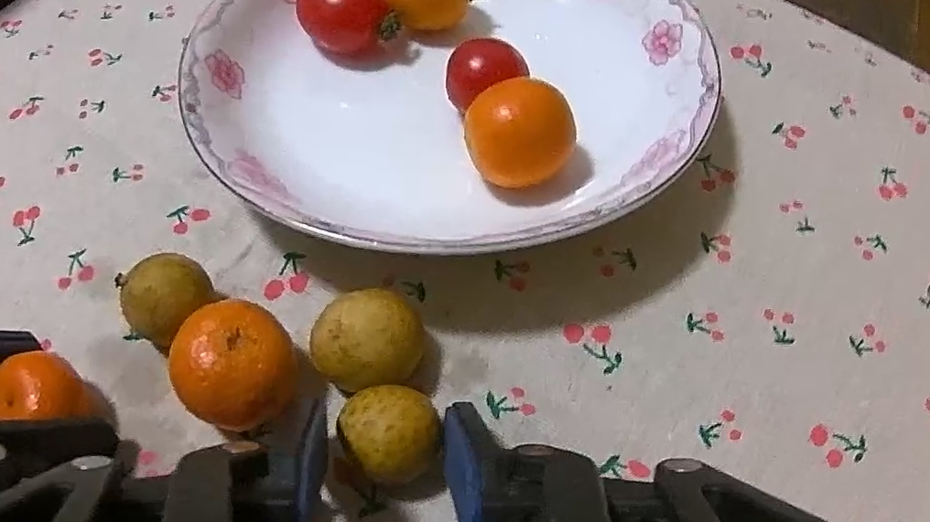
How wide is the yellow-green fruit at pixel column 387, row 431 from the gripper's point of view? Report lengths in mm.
23 millimeters
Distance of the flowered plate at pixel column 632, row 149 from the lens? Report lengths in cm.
21.0 centimeters
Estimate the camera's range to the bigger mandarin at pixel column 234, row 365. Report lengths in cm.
16.7 centimeters
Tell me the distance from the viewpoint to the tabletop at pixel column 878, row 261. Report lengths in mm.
189 millimeters
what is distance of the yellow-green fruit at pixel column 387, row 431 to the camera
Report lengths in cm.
15.1 centimeters
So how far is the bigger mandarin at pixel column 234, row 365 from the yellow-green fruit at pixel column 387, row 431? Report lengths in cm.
4.3 centimeters
